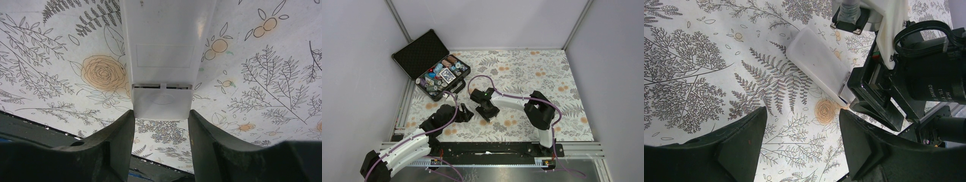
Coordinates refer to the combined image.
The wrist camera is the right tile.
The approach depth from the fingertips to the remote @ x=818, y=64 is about 0.10m.
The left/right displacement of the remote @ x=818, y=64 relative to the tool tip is 0.02m to the right.
